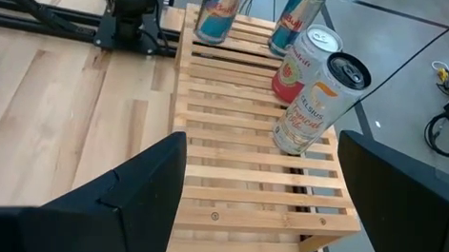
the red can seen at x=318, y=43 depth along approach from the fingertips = 32 cm
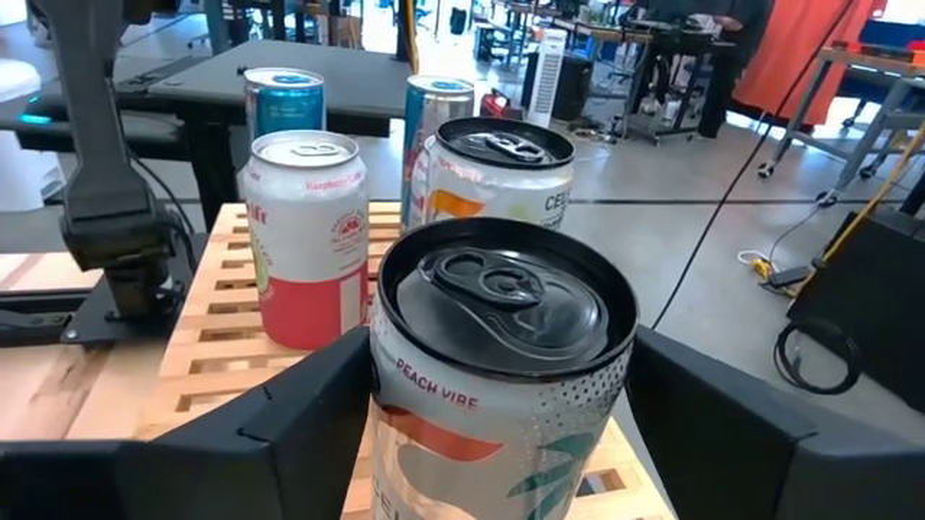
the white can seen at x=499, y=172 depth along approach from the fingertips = 7 cm
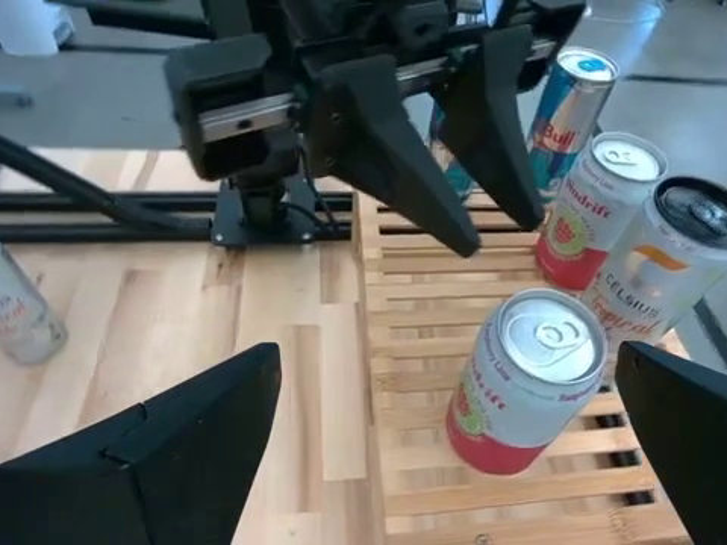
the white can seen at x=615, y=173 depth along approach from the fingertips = 24 cm
